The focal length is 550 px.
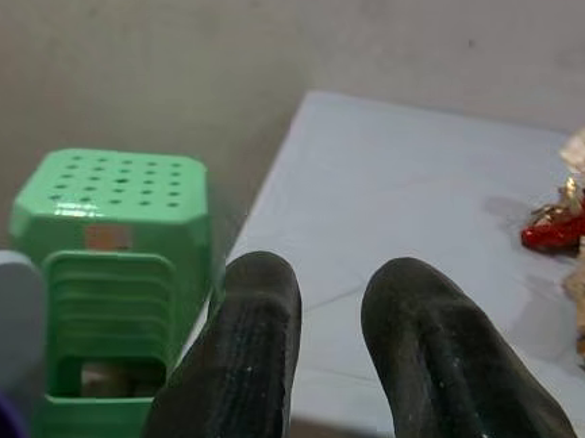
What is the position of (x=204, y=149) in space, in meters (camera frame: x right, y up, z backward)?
(-0.160, 0.126, -1.008)

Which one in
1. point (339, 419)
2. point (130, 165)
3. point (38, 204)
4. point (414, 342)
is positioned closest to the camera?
point (414, 342)

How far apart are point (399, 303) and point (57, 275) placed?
772 mm

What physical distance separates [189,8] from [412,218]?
0.624 m

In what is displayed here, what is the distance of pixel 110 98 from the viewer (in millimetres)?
982

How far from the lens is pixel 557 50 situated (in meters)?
0.903

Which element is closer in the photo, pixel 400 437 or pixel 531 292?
pixel 400 437

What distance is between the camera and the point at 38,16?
36.78 inches

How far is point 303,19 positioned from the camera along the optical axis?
90.6 centimetres

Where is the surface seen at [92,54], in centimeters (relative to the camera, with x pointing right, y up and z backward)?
(-34.5, 28.3, -95.3)

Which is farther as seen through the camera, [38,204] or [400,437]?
[38,204]

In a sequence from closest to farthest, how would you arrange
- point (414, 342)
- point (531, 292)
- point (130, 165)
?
point (414, 342), point (531, 292), point (130, 165)

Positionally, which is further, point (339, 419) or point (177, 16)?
point (177, 16)

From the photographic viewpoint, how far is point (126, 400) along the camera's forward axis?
2.852ft

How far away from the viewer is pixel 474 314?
0.247 ft

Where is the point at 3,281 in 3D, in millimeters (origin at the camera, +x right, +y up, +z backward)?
(-275, -60, -520)

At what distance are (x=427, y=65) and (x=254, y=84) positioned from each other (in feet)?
0.963

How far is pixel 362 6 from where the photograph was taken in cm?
89.3

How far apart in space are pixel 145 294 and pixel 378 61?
0.533 m

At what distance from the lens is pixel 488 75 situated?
921mm

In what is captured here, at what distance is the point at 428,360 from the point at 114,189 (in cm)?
80.9

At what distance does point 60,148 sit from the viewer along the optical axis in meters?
1.028
